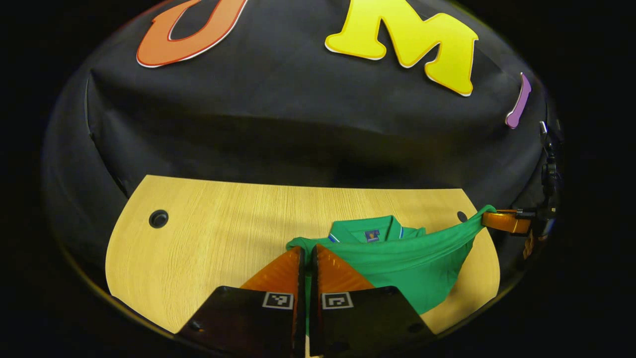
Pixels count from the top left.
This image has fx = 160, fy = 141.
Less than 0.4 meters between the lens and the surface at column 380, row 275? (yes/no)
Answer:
Yes
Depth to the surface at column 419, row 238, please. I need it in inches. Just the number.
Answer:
8.4
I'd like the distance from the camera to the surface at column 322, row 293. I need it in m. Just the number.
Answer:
0.061
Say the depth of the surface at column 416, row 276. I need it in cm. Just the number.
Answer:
17.4
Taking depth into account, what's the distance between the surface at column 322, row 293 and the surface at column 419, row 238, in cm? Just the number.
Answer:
23.6
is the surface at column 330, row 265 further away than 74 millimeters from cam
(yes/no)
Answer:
Yes
